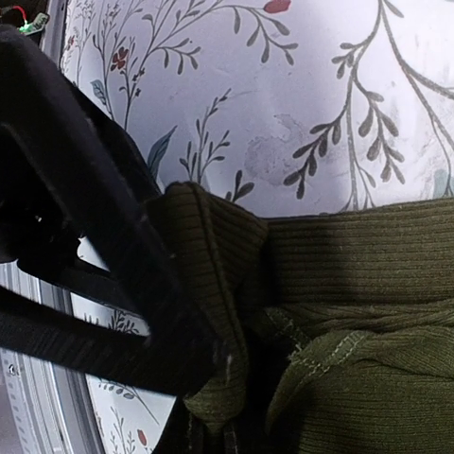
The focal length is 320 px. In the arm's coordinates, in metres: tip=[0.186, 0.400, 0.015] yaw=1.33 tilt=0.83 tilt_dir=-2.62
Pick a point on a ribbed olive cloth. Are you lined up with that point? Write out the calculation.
Ribbed olive cloth: at (362, 322)
Spot straight below the gripper: (228, 382)
Error right in the image: about 0.044 m
Error up in the image: about 0.024 m
Image right, in the arm's axes = (cos(yaw), sin(yaw)) = (cos(1.33), sin(1.33)) = (0.238, 0.971)
Image up, in the arm's axes = (-sin(yaw), cos(yaw)) = (-0.971, 0.238)
Move = error right * image right + error up * image up = 0.044 * (0.238, 0.971) + 0.024 * (-0.971, 0.238) = (-0.013, 0.048) m
New position = tip + move = (0.186, 0.400) + (-0.013, 0.048) = (0.173, 0.448) m
Distance to move = sqrt((-0.013)^2 + 0.048^2) = 0.050 m
Lined up (within 0.02 m)? 0.050 >= 0.02, so no
